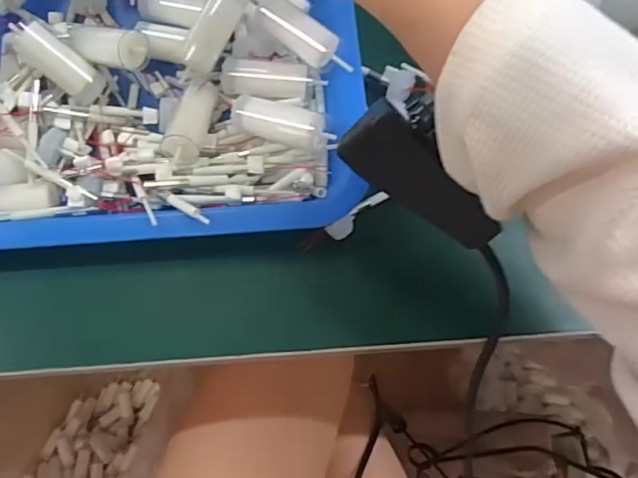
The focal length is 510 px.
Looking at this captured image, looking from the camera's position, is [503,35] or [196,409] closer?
[503,35]

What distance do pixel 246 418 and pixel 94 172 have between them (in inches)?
9.31

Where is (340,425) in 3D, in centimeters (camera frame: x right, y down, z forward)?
(1.3, 15.0, 43.4)

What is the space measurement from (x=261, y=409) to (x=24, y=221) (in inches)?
9.54

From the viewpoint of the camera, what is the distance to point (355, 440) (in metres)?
0.442

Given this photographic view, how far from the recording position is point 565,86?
156mm

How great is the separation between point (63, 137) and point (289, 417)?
0.278m

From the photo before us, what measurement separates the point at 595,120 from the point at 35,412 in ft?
3.224

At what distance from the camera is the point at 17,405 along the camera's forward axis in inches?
33.70

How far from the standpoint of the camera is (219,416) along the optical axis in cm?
41.0

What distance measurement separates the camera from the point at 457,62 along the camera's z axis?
16.9 cm

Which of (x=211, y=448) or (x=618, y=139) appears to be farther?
(x=211, y=448)

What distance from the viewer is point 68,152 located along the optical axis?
271 millimetres

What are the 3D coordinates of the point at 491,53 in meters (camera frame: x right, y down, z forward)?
(0.052, -0.058, 0.162)

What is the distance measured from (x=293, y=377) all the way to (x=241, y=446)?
0.215 ft

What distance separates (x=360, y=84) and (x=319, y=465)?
0.978ft

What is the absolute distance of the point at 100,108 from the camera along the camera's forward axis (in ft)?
0.898

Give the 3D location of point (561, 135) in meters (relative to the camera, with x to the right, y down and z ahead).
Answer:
(0.070, -0.031, 0.158)

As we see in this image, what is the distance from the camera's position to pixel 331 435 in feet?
1.410

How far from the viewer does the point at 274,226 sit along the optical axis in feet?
0.883
